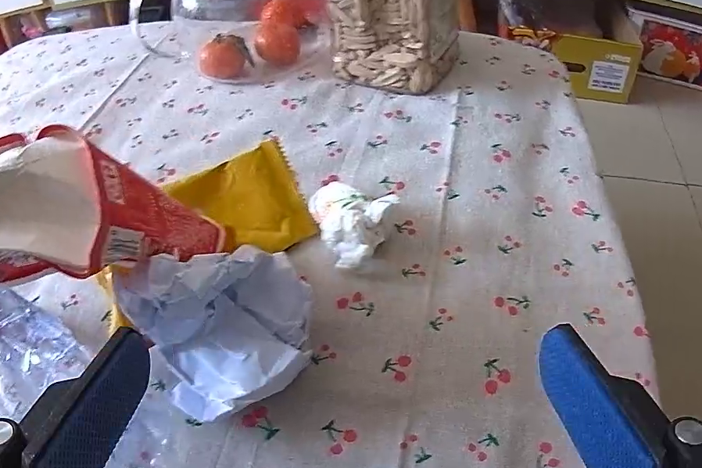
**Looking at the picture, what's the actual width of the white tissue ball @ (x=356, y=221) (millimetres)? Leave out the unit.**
40

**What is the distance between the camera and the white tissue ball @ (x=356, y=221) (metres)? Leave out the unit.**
0.243

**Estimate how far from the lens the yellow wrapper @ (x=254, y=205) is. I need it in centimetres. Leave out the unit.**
26.6

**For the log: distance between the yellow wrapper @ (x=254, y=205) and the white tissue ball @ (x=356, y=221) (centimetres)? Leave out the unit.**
6.1

